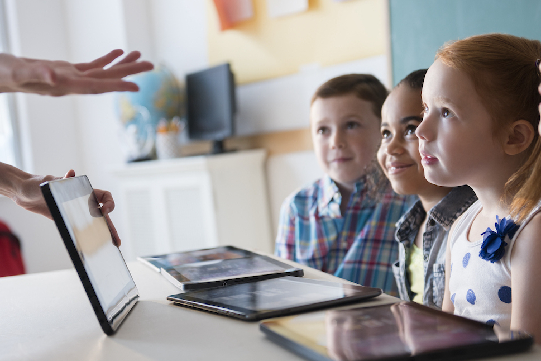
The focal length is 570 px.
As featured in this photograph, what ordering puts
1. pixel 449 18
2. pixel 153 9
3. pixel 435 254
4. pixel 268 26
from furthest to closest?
pixel 153 9 → pixel 268 26 → pixel 449 18 → pixel 435 254

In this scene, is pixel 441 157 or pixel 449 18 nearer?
pixel 441 157

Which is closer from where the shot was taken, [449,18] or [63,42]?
[449,18]

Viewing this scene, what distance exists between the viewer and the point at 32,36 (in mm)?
4036

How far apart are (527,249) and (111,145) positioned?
11.9 feet

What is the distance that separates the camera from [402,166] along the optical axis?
1.19 meters

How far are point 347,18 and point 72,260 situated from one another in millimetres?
2204

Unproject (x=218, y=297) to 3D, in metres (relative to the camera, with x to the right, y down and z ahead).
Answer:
(-0.07, 0.15, 0.73)

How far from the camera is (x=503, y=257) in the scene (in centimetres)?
80

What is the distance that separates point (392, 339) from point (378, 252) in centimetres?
92

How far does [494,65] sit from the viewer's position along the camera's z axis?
0.89m

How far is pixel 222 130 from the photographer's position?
3103 millimetres

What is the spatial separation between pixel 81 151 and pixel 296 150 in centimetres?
206

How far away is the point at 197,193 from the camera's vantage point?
3.01 meters

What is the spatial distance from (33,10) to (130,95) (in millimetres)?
1276

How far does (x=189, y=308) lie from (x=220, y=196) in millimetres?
2237

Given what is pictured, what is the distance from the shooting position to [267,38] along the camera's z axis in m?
3.04

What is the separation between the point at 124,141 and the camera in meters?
3.67

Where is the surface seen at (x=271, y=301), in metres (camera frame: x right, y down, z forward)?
(0.00, 0.14, 0.68)

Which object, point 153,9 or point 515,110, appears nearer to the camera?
point 515,110

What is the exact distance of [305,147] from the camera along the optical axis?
2.87m

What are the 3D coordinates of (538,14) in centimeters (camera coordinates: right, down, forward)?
(81, -50, 169)

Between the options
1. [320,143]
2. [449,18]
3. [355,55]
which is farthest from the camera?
[355,55]
